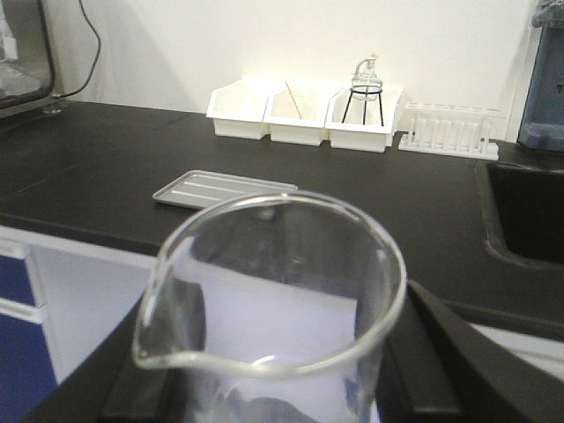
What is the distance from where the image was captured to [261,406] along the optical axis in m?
0.085

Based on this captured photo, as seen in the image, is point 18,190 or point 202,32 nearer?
point 18,190

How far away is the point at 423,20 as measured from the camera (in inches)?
43.74

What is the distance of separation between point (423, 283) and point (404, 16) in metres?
0.802

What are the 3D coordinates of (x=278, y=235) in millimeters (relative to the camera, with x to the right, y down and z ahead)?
(0, 11, 122)

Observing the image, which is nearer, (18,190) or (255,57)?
(18,190)

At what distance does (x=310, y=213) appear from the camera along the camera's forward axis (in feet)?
0.400

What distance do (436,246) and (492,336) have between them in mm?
168

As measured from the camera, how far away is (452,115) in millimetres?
1039

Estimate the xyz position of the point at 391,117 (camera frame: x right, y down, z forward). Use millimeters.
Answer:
(260, -187, 1021)

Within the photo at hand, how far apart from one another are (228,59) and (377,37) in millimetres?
446

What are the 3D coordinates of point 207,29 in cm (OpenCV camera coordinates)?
(-21.8, -50.3, 131.1)

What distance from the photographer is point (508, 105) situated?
1.123m

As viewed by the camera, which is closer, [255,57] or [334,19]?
[334,19]

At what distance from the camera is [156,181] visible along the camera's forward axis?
2.934ft

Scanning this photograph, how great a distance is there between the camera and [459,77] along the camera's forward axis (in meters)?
1.135

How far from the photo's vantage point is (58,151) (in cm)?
107.4

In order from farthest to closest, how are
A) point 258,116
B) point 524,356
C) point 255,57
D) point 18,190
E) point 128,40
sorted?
point 128,40
point 255,57
point 258,116
point 18,190
point 524,356

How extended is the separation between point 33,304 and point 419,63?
3.470 ft

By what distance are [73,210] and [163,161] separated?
10.23 inches

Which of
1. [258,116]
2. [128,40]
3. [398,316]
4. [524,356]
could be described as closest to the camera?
[398,316]

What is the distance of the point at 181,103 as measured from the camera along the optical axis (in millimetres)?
1443

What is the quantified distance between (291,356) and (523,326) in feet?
1.701
